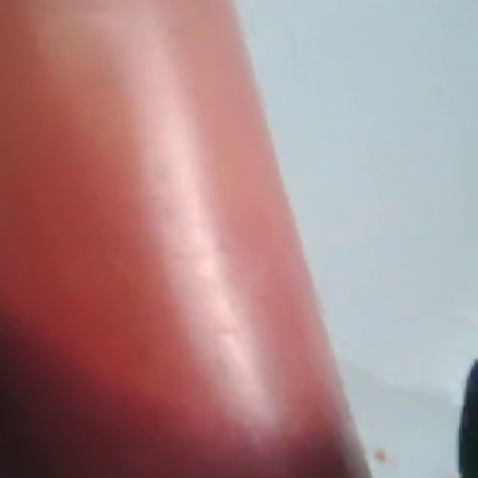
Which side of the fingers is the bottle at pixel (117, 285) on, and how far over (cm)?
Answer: Left 1.0cm.
